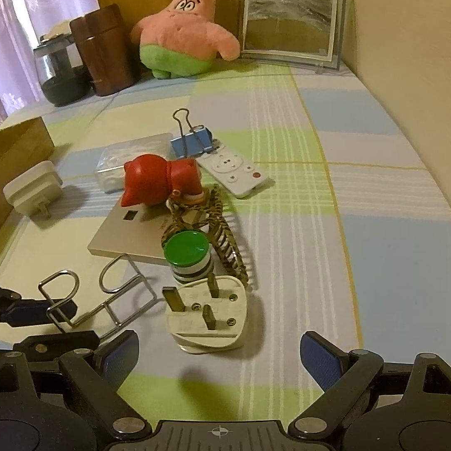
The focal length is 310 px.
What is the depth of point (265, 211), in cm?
26.0
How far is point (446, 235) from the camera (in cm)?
21.2
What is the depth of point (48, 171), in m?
0.281
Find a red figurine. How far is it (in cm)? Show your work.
Position in the image: (154, 179)
Endpoints: (125, 180), (200, 177)
Size in the image = sqrt((200 - 125)^2 + (180 - 177)^2) = 75 px
Physical size ≈ 6.4 cm
Depth = focal length * physical size / size in the image = 310 * 6.4 / 75 = 26.5 cm
